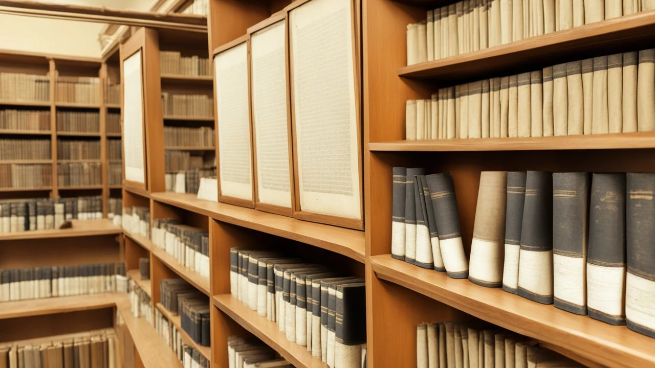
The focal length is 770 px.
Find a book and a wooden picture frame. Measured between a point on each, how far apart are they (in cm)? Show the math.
Book: pixel (606, 249), depth ≈ 149.9 cm
Wooden picture frame: pixel (289, 128), depth ≈ 237.2 cm
Offset across the image ≈ 73.0 cm
Depth offset = 237.2 - 149.9 = 87.3 cm
Total distance = √(offset across the image² + depth offset²) = √(73.0² + 87.3²) = 113.8 cm
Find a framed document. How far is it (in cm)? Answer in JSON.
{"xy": [271, 116], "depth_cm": 252.2}
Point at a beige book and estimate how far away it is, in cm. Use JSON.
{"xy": [629, 91], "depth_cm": 154.4}
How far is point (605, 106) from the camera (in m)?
1.574
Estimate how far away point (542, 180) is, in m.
1.599
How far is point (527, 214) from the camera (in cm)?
161.1
